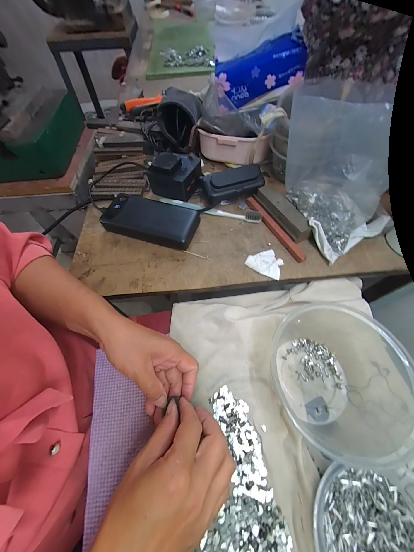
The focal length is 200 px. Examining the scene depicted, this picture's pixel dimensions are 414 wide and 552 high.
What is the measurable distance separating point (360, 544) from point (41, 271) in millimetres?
421

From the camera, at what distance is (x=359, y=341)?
280 millimetres

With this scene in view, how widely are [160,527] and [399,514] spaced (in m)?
0.220

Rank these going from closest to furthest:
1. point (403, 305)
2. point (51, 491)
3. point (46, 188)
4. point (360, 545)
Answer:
point (360, 545) → point (51, 491) → point (403, 305) → point (46, 188)

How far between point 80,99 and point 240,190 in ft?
7.904

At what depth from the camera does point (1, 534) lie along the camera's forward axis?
0.152 metres

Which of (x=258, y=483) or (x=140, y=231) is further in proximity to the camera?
(x=140, y=231)

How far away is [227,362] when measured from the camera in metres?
0.265

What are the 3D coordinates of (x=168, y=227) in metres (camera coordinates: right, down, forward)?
(-0.059, -0.075, 0.312)

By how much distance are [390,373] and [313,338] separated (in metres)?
0.099

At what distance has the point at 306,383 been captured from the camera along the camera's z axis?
263mm

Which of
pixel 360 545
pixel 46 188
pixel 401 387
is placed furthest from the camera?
pixel 46 188

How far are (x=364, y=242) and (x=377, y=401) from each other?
0.225 metres

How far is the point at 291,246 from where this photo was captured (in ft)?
1.015

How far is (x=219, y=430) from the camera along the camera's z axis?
196 millimetres

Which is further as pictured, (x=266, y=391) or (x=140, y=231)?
(x=140, y=231)

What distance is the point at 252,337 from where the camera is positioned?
271mm

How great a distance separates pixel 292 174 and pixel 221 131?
161 mm

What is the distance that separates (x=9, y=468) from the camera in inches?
6.77

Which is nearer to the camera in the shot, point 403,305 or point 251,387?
point 251,387

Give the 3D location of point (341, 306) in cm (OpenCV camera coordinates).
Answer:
(15.4, 3.4, 23.2)

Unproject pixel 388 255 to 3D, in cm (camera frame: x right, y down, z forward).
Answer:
(27.7, -3.1, 30.8)

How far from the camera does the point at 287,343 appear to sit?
0.285m
